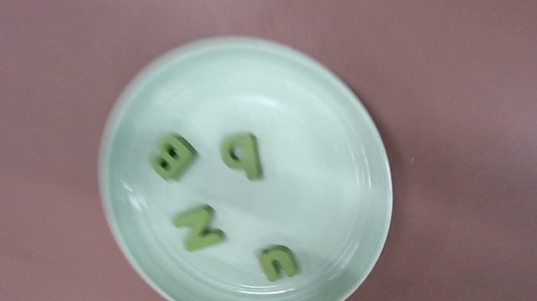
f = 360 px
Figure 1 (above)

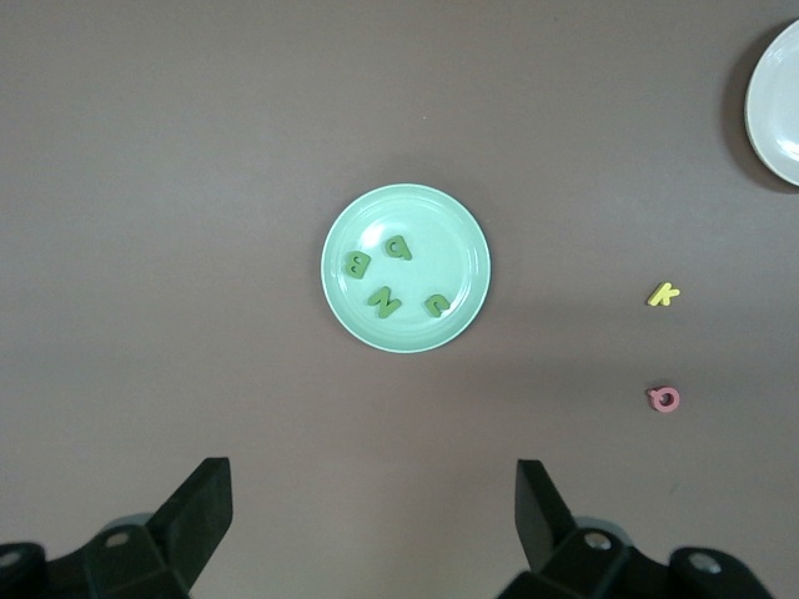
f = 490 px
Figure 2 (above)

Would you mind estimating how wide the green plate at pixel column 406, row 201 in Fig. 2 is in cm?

Roughly 20.1 cm.

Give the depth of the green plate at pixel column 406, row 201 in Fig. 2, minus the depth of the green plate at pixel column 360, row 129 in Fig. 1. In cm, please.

35.4 cm.

